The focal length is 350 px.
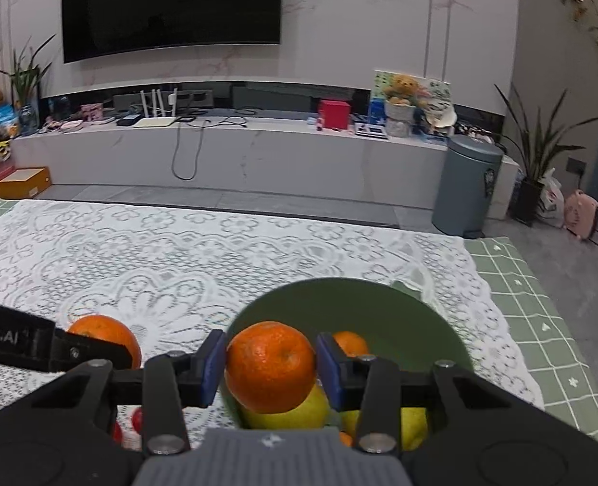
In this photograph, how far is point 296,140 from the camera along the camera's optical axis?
1.548 m

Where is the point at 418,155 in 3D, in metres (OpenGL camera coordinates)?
(0.540, 0.396, -1.530)

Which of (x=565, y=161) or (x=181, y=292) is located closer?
(x=181, y=292)

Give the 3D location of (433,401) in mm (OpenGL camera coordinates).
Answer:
(34, -38, -78)

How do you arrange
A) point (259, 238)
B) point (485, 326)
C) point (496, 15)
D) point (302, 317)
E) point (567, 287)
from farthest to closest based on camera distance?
point (496, 15) → point (567, 287) → point (259, 238) → point (485, 326) → point (302, 317)

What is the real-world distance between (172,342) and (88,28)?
190.3cm

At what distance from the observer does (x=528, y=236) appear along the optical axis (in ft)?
5.026

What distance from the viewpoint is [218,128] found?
1.544m

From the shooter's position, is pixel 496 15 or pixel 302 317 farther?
pixel 496 15

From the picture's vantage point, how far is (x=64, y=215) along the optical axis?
57.7 cm

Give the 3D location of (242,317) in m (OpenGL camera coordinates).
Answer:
(-0.044, -0.060, -0.280)

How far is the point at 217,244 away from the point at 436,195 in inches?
53.50

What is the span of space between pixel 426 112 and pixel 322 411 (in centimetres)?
166.3

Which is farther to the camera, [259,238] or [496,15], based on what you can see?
[496,15]

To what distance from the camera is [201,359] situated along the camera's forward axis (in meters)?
0.109

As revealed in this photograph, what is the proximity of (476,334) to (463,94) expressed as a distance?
162.2 centimetres

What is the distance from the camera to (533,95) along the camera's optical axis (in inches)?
60.10

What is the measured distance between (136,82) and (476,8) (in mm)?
1828

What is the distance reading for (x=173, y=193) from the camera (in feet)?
5.403

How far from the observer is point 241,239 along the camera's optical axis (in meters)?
0.535

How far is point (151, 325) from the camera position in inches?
14.44

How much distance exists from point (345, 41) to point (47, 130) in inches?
67.46

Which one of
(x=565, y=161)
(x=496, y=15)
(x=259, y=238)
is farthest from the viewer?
(x=565, y=161)
